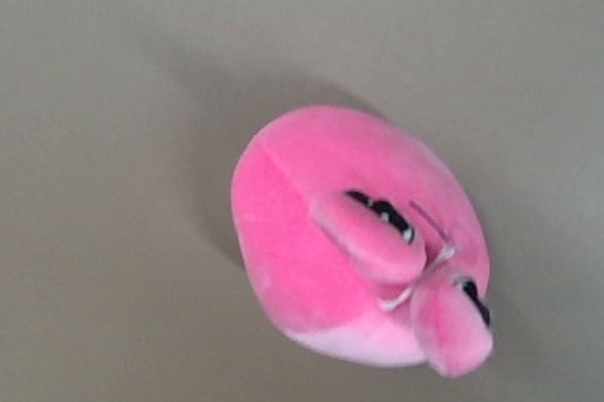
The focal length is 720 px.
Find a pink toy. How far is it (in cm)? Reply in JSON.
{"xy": [355, 224], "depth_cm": 33.7}
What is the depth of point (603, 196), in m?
0.501
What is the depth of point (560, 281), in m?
0.519
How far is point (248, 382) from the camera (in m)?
0.566
